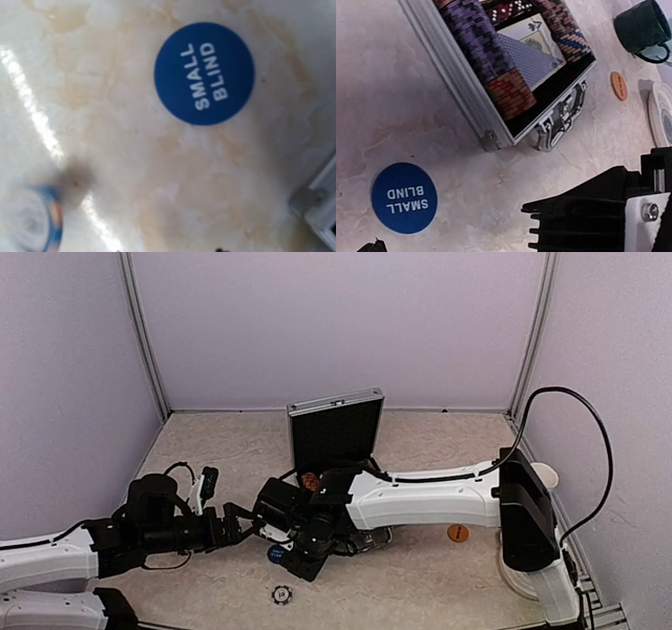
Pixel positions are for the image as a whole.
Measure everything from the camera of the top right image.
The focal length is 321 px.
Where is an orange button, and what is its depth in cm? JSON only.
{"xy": [618, 85], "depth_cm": 49.6}
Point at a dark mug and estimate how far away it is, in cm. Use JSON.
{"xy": [643, 29], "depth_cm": 53.5}
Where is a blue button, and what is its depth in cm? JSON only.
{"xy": [405, 196], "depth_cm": 19.9}
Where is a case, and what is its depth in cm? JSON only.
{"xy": [430, 36], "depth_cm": 24.3}
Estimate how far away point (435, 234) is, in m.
0.209
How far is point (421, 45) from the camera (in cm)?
25.2
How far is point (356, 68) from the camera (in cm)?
20.4
